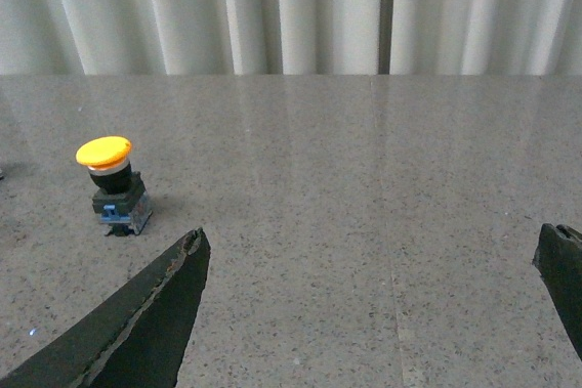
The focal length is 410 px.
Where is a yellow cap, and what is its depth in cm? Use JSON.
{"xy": [104, 153], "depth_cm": 30.7}
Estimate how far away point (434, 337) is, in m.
0.26
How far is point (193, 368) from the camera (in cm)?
23.8
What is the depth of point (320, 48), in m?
0.68
